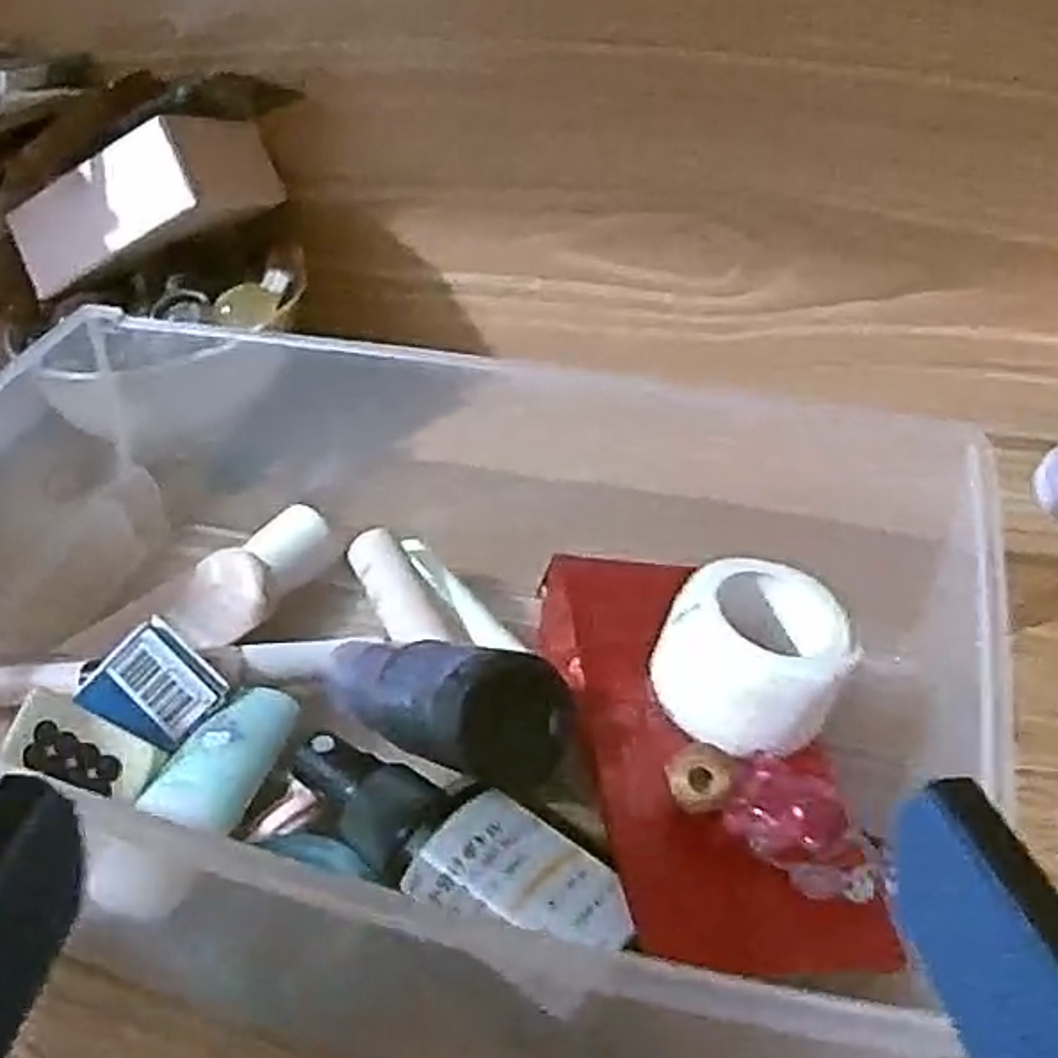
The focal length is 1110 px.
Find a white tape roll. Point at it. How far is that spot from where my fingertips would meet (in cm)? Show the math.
Where the fingertips would meet: at (489, 806), depth ~ 12.9 cm
White tape roll: at (752, 656), depth ~ 21.0 cm
Ahead = object depth - fingertip depth = 21.0 - 12.9 = 8.1 cm
Right of the fingertips ~ 5.2 cm
Down from the fingertips ~ -0.6 cm
Straight-line distance = sqrt(ahead**2 + right**2 + down**2) = sqrt(8.1**2 + 5.2**2 + (-0.6)**2) = 9.6 cm
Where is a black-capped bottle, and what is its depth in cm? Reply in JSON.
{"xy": [476, 848], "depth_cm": 19.6}
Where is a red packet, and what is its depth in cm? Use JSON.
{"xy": [713, 905], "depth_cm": 18.6}
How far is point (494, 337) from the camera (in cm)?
41.0
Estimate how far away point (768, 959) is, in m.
0.18
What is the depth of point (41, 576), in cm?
30.4
